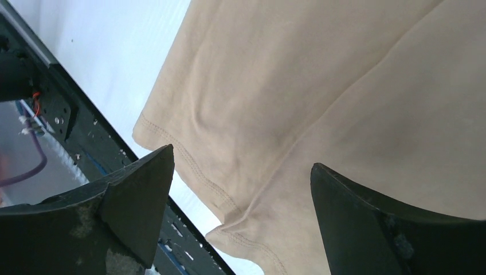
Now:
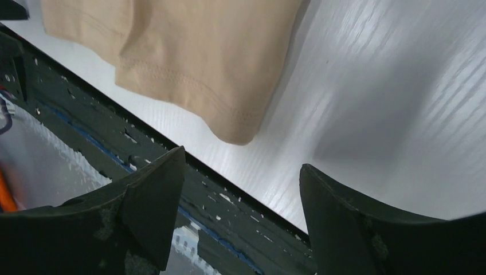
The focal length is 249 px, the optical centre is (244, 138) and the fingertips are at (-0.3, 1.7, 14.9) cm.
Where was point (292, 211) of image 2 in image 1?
out of view
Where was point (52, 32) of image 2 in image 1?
[141, 142]
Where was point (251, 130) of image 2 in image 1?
out of view
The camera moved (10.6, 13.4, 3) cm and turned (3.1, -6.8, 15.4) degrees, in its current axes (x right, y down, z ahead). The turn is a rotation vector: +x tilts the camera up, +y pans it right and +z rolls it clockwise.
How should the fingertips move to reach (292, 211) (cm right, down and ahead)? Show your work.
In image 1: out of view, so can't triangulate
Depth ≈ 18.0 cm
Right of the camera = (x - centre x) · depth / focal length = (292 - 244) · 18.0 / 249 = 3.5 cm
Down from the camera = (y - centre y) · depth / focal length = (211 - 138) · 18.0 / 249 = 5.3 cm
From the fingertips = (right, down, depth) - fingertips = (3.5, 5.3, 18.0) - (-0.3, 1.7, 14.9) = (3.8, 3.6, 3.1) cm
Between the fingers? no
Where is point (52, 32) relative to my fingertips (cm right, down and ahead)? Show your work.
In image 1: (141, 142)
Lens distortion: small
With the camera's turn undone = (141, 142) rotated by (-3.1, 6.8, -15.4) degrees = (180, 177)
Disparity in y = 177 - 32 = 145 px
Pixels from centre = 177 - 138 = 39 px
Depth = (focal length · move down - pixels from centre · move ahead) / disparity = (249 · 13.4 - 39 · 3) / 145 = (3336.6 - 117) / 145 = 3219.6 / 145 = 22.2 cm
Right of the camera ≈ -17.4 cm
Down from the camera ≈ -9.6 cm
From the fingertips = (right, down, depth) - fingertips = (-17.4, -9.6, 22.2) - (-0.3, 1.7, 14.9) = (-17.1, -11.3, 7.3) cm
Between the fingers? no
